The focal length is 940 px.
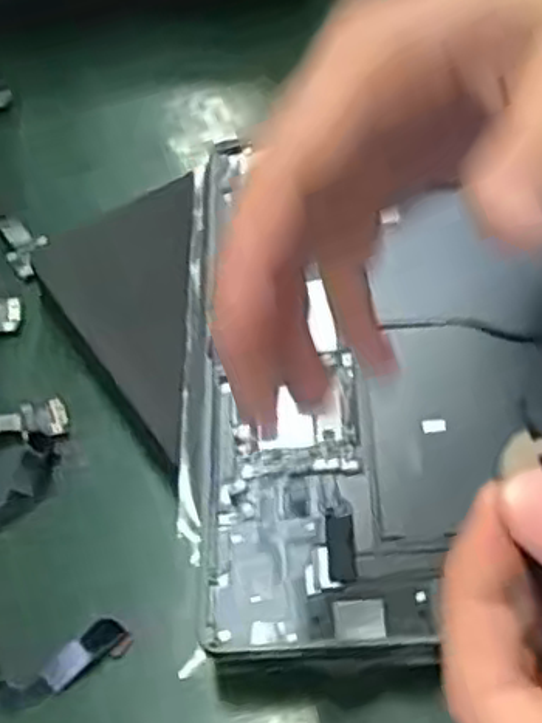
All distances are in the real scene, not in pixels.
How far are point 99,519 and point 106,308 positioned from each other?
113mm

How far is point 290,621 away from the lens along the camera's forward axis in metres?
0.31

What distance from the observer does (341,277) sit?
0.28 metres

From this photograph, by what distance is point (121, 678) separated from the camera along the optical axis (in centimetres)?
32.5

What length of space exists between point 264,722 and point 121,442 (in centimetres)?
13.6

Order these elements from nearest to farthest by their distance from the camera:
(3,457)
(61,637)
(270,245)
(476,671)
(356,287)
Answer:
1. (476,671)
2. (270,245)
3. (356,287)
4. (61,637)
5. (3,457)

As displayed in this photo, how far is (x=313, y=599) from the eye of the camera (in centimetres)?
31.2

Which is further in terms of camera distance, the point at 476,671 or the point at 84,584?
the point at 84,584

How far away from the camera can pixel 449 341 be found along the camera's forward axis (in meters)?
0.38

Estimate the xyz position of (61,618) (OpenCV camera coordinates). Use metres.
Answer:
(-0.078, 0.096, 0.341)

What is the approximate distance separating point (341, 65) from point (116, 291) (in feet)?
0.77

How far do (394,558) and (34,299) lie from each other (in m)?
0.22

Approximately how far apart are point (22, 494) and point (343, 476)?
0.430 feet

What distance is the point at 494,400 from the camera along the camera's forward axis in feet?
1.19

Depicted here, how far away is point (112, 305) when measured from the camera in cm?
44.2

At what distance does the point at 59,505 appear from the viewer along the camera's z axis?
374mm

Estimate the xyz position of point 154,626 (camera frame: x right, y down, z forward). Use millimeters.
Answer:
(-43, 97, 334)

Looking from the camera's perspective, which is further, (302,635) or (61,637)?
(61,637)

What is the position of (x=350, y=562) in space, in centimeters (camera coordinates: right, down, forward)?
(2.8, 7.1, 32.2)

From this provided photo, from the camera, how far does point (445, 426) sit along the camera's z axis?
0.36m

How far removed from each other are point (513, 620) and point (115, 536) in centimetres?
20.5

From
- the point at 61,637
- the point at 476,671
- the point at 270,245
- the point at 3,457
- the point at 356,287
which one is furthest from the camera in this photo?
the point at 3,457
